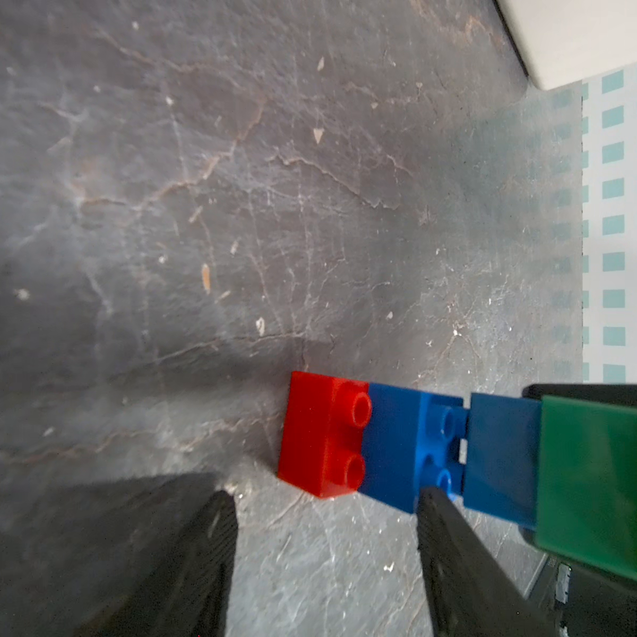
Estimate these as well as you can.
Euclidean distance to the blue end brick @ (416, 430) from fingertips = 3 centimeters
